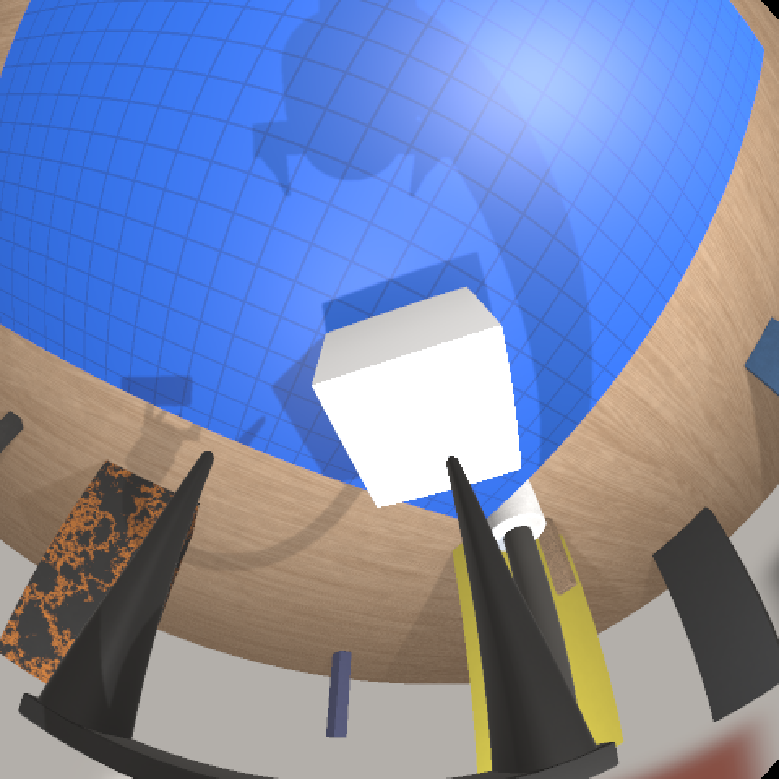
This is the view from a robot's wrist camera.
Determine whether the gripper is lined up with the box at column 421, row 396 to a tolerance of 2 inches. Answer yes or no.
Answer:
No.
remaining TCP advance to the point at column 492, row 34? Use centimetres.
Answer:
About 20.5 centimetres along the axis.
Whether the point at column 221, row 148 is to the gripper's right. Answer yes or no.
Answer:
No.
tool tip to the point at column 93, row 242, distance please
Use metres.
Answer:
Close to 0.335 metres.
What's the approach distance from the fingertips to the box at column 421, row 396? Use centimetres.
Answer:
Approx. 11.4 centimetres.
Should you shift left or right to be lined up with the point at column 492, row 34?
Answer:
Hmm, right.
